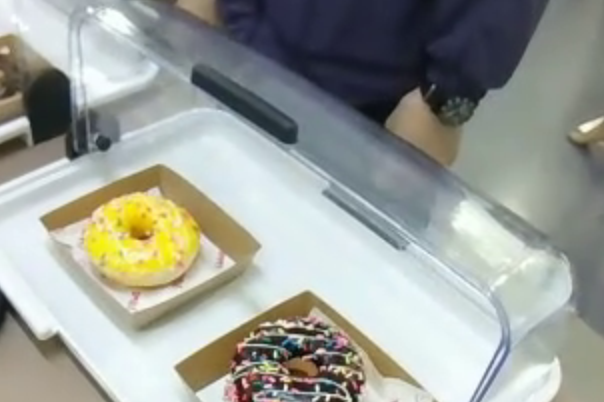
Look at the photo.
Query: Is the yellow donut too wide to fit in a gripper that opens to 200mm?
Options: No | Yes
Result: No
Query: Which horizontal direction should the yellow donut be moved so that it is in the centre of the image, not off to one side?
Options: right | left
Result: right
